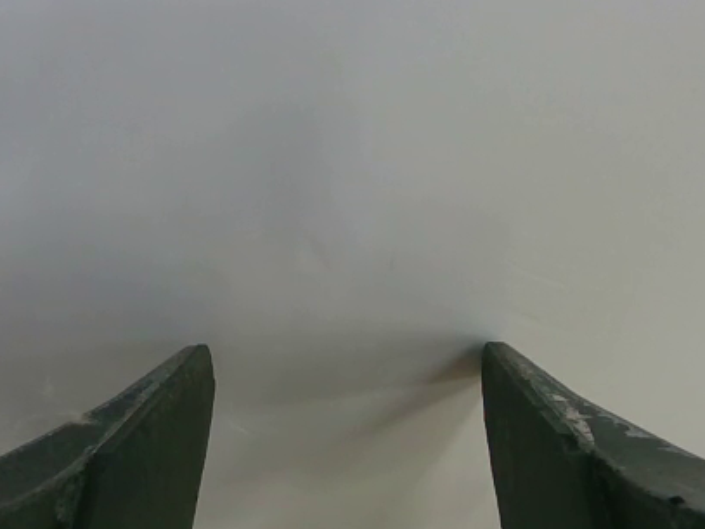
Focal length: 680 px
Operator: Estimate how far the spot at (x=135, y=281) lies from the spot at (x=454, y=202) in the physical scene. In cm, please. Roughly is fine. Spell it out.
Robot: Six centimetres
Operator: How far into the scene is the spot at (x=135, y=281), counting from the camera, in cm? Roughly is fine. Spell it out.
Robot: Thirteen centimetres
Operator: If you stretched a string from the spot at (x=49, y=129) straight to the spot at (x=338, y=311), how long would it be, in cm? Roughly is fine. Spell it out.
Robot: Six centimetres
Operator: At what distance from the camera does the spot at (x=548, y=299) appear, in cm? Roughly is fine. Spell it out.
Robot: Thirteen centimetres
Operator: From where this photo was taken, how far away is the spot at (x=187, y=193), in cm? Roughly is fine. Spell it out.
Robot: Twelve centimetres
